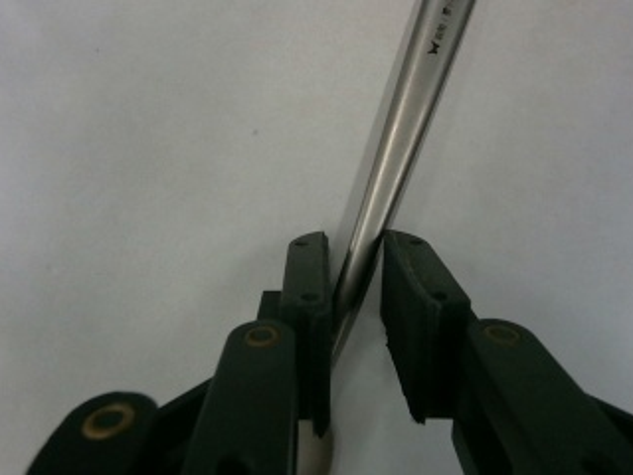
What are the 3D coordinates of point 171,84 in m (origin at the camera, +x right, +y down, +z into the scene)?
(-0.038, -0.040, 0.113)

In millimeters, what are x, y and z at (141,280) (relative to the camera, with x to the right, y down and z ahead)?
(-45, 11, 111)

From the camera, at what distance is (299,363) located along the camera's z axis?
0.071 meters

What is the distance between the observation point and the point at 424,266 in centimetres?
8.0

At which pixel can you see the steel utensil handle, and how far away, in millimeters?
(400, 129), 112 millimeters

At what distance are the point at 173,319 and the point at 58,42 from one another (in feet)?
0.259

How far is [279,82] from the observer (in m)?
0.113

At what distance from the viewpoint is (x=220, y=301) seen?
0.363ft

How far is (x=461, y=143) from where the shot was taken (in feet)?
0.366

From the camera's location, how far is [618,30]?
11.2cm

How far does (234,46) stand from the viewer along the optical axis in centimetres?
11.3

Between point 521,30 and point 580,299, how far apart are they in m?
0.072

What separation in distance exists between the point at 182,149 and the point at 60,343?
5.9cm

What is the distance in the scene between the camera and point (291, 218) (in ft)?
0.365
